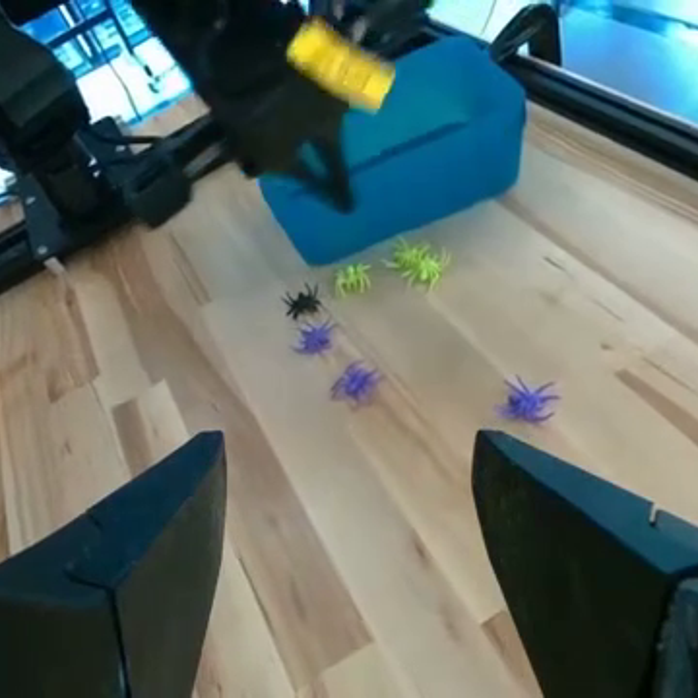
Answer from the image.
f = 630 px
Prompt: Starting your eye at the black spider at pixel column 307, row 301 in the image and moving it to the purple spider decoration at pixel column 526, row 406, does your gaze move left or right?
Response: Right.

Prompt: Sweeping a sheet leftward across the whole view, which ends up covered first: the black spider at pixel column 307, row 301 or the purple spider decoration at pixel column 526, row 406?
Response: The purple spider decoration.

